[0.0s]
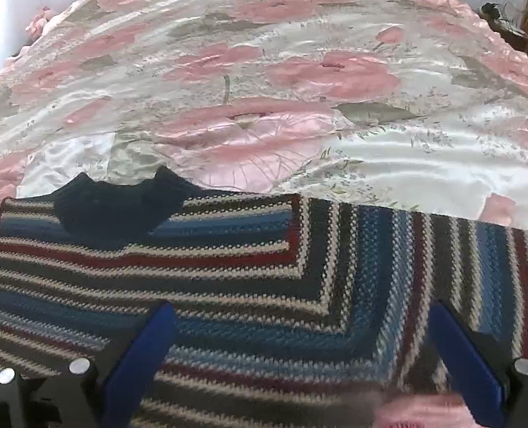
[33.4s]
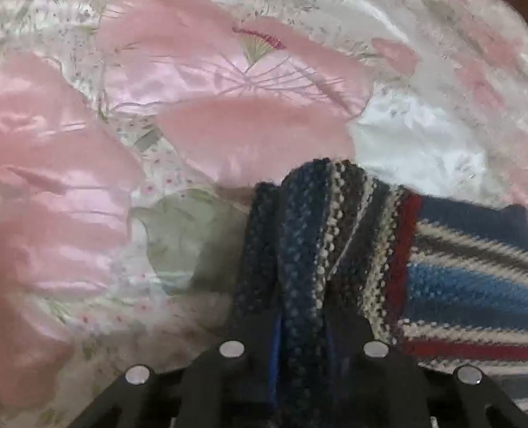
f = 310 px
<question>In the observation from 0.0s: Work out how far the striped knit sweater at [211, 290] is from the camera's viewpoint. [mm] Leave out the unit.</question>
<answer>248</answer>
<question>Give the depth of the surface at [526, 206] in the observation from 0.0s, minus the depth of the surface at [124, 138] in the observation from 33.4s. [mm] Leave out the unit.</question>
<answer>103</answer>
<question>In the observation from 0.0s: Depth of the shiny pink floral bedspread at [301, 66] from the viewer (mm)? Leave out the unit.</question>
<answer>474</answer>
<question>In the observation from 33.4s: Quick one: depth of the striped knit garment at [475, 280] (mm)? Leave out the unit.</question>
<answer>130</answer>
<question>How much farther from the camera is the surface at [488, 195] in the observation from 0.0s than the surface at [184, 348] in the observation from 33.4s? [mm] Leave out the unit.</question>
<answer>145</answer>
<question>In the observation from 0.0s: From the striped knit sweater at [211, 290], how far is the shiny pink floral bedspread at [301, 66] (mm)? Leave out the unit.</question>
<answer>399</answer>
